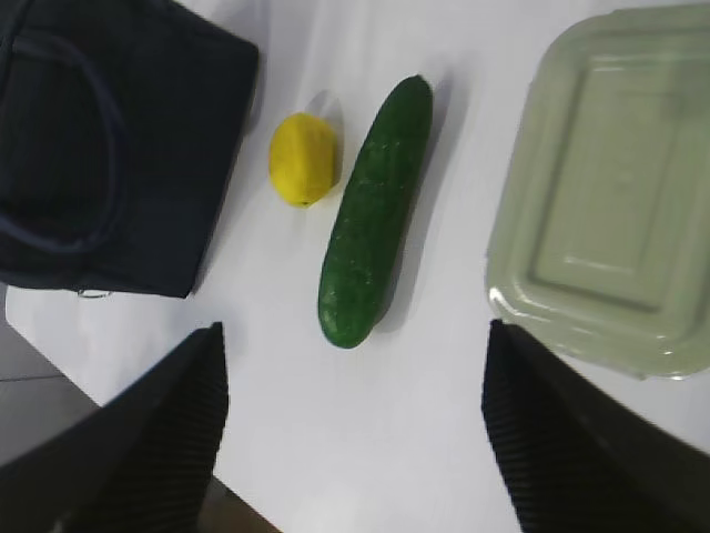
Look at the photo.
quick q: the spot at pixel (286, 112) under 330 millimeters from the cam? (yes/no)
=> No.
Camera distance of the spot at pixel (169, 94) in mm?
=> 425 millimeters.
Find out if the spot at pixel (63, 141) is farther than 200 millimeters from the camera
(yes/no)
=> Yes.
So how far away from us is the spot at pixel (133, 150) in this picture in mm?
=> 411 millimeters.
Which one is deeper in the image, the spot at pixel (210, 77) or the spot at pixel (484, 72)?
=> The spot at pixel (210, 77).
